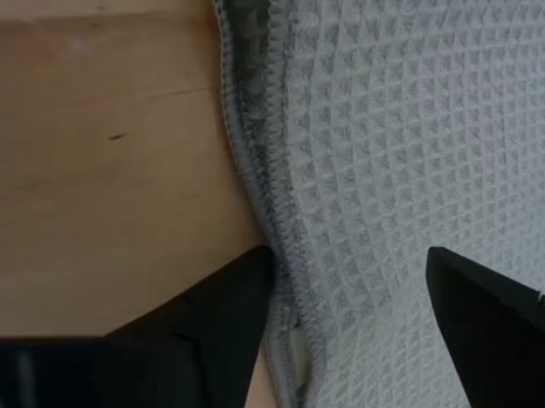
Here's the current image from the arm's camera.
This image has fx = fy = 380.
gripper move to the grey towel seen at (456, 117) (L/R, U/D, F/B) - 1.4 inches to the right, 1.5 inches up, 1.2 inches forward.
